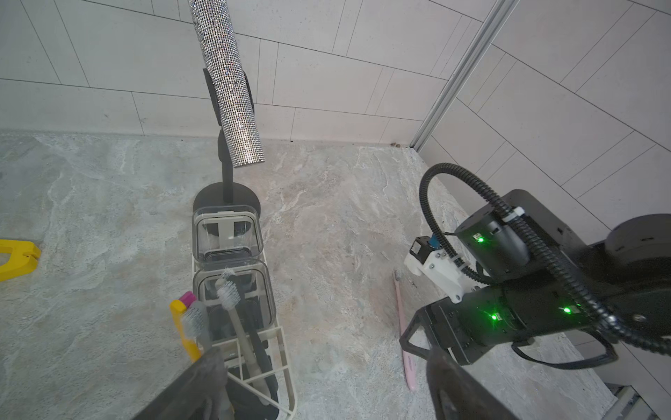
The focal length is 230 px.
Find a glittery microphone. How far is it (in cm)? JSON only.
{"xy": [210, 15], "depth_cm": 23.3}
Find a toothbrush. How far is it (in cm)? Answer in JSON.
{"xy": [409, 363], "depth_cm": 35.7}
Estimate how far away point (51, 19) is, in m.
0.340
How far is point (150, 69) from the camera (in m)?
0.420
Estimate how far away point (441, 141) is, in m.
0.740
